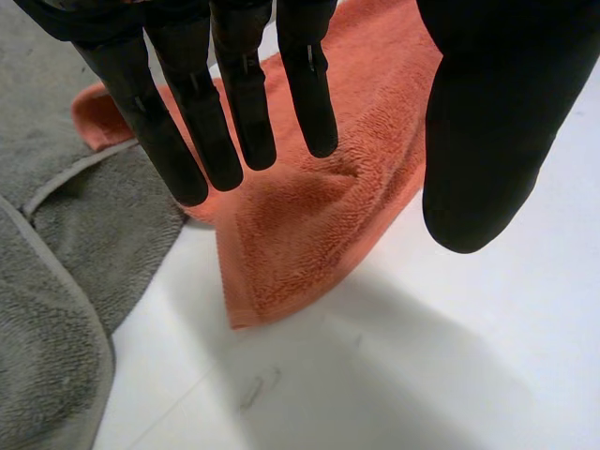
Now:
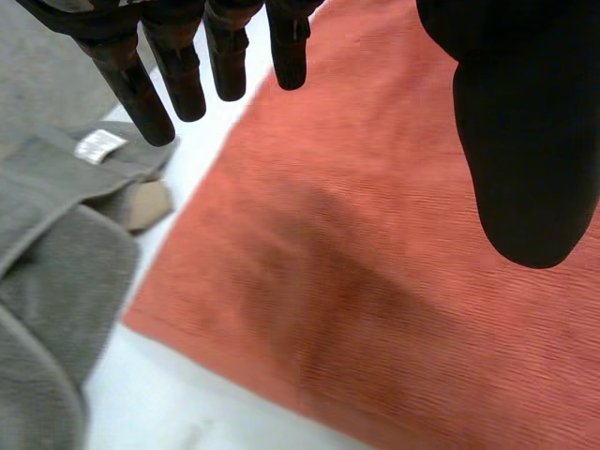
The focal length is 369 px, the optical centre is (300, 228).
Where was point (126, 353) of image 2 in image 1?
[170, 299]
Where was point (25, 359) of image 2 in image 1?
[55, 290]
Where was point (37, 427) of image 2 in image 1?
[61, 361]
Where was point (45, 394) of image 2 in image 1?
[74, 327]
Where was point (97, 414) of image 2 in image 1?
[130, 363]
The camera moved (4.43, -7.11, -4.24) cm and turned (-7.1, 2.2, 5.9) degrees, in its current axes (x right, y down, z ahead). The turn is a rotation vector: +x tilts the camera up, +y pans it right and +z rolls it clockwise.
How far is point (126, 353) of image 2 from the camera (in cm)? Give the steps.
Match in image 1: (170, 299)
Lens distortion: small
Without the rotation = (170, 299) rotated by (7.1, -2.2, -5.9) degrees = (162, 267)
Disparity in y = 267 - 353 = -86 px
Pixels from centre = 267 - 228 = 39 px
Depth = (focal length · move down - pixels from centre · move ahead) / disparity = (369 · (-7.11) - 39 · (-4.24)) / (-86) = (-2623.59 - (-165.36)) / (-86) = -2458.23 / (-86) = 28.6 cm
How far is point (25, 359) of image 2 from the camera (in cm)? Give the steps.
Match in image 1: (55, 290)
Lens distortion: small
Without the rotation = (55, 290) rotated by (7.1, -2.2, -5.9) degrees = (44, 270)
Disparity in y = 270 - 359 = -89 px
Pixels from centre = 270 - 228 = 42 px
Depth = (focal length · move down - pixels from centre · move ahead) / disparity = (369 · (-7.11) - 42 · (-4.24)) / (-89) = (-2623.59 - (-178.08)) / (-89) = -2445.51 / (-89) = 27.5 cm
